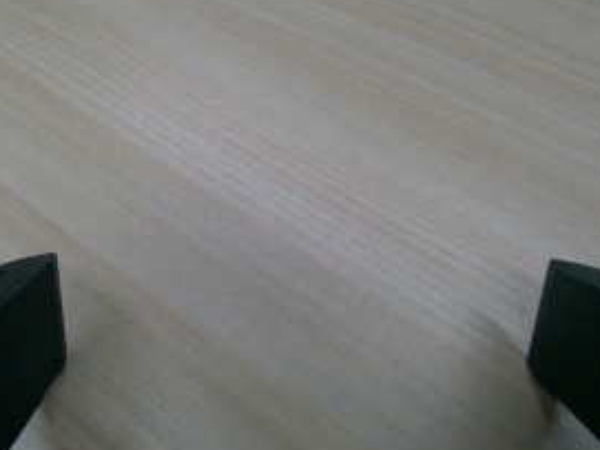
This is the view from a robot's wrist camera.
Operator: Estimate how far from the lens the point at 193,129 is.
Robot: 12.3 cm
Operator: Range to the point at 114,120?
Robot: 12.2 cm
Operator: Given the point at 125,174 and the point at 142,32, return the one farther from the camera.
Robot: the point at 142,32
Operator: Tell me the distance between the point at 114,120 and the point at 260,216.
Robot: 4.7 cm
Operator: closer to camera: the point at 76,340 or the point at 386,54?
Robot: the point at 76,340
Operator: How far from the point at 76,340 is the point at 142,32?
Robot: 9.1 cm
